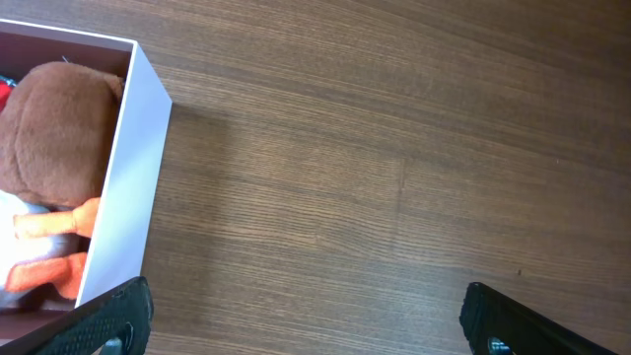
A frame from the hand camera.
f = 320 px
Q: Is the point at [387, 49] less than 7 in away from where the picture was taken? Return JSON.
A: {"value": false}
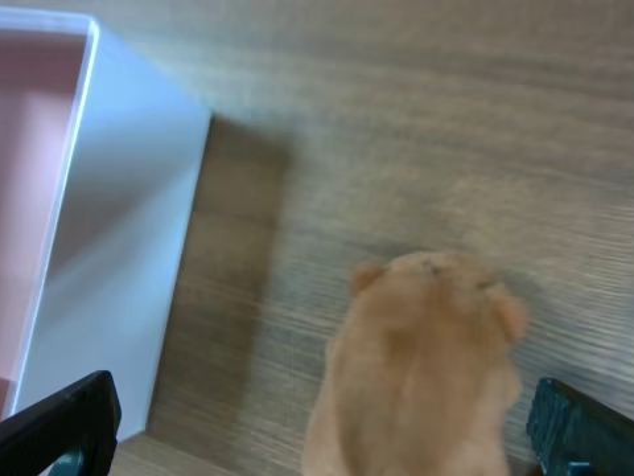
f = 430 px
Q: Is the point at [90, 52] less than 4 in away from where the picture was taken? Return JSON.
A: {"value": false}
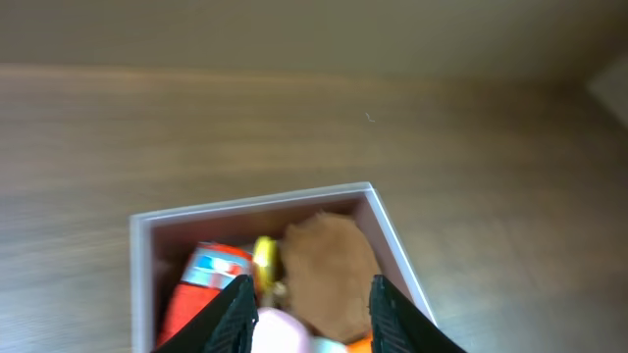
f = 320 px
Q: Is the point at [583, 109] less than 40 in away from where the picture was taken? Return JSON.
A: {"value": true}
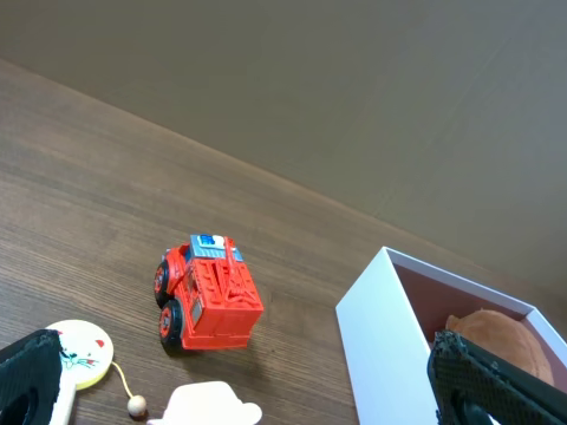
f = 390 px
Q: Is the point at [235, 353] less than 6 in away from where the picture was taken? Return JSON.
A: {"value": false}
